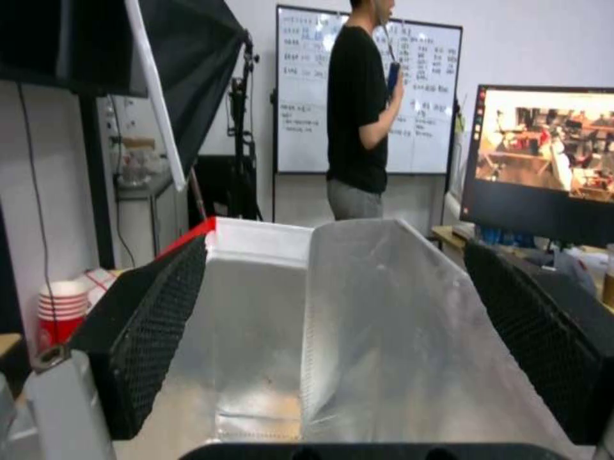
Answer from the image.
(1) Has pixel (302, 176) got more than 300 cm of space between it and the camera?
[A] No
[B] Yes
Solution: A
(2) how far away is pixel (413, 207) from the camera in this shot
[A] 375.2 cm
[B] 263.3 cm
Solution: B
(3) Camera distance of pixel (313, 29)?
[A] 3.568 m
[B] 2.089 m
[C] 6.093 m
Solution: B
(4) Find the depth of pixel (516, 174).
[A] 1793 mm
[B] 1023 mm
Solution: B
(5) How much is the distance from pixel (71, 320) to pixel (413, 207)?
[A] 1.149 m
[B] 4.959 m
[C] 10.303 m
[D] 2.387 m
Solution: D
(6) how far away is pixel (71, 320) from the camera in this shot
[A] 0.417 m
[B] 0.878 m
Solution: B
